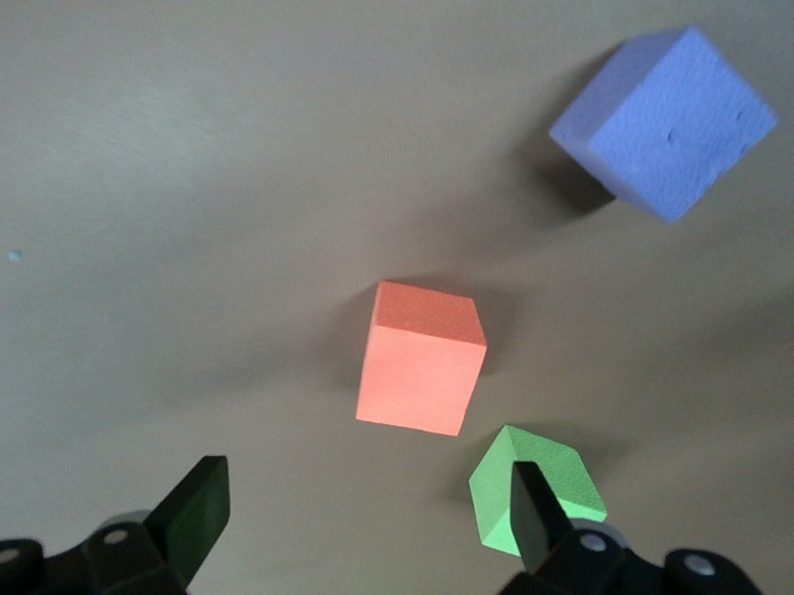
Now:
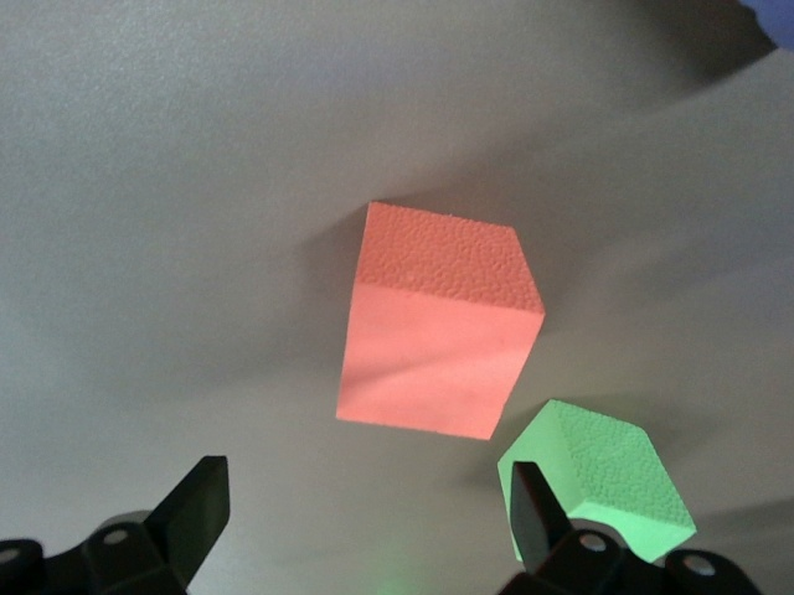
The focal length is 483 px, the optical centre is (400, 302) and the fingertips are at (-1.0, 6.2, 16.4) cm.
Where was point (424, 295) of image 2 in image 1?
[415, 333]
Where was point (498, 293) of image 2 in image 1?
[459, 334]
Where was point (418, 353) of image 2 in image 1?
[410, 372]
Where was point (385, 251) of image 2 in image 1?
[391, 308]
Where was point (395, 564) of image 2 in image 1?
[383, 579]
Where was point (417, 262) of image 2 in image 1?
[411, 315]
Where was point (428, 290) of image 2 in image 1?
[417, 331]
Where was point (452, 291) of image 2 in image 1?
[431, 332]
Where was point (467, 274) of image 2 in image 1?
[441, 323]
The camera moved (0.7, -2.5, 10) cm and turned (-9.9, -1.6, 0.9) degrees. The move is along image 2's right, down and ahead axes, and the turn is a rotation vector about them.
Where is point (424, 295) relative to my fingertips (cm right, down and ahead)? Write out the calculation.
Same point in image 1: (415, 333)
Lens distortion: small
Without the rotation = (415, 333) rotated by (9.9, 1.6, -0.9) degrees = (428, 249)
Shift in y = 249 − 295 = -46 px
Pixels from centre = 249 − 302 = -53 px
Depth = (focal length × move down − pixels from centre × move ahead) / shift = (483 × (-2.5) − (-53) × 10) / (-46) = (-1207.5 − (-530)) / (-46) = -677.5 / (-46) = 14.7 cm
Right of the camera = (x − centre x) × depth / focal length = (424 − 400) × 14.7 / 483 = 0.7 cm
Down from the camera = (y − centre y) × depth / focal length = (295 − 302) × 14.7 / 483 = -0.2 cm
From the fingertips = (right, down, depth) − fingertips = (0.7, -0.2, 14.7) − (-1.0, 6.2, 16.4) = (1.7, -6.4, -1.7) cm
Between the fingers? no
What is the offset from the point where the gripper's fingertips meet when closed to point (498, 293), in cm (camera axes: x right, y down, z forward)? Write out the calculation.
Same point in image 1: (459, 334)
Lens distortion: small
Without the rotation = (459, 334) rotated by (9.9, 1.6, -0.9) degrees = (473, 249)
Shift in y = 249 − 293 = -44 px
Pixels from centre = 249 − 302 = -53 px
Depth = (focal length × move down − pixels from centre × move ahead) / shift = (483 × (-2.5) − (-53) × 10) / (-44) = (-1207.5 − (-530)) / (-44) = -677.5 / (-44) = 15.4 cm
Right of the camera = (x − centre x) × depth / focal length = (498 − 400) × 15.4 / 483 = 3.1 cm
Down from the camera = (y − centre y) × depth / focal length = (293 − 302) × 15.4 / 483 = -0.3 cm
From the fingertips = (right, down, depth) − fingertips = (3.1, -0.3, 15.4) − (-1.0, 6.2, 16.4) = (4.1, -6.5, -1.0) cm
Between the fingers? no
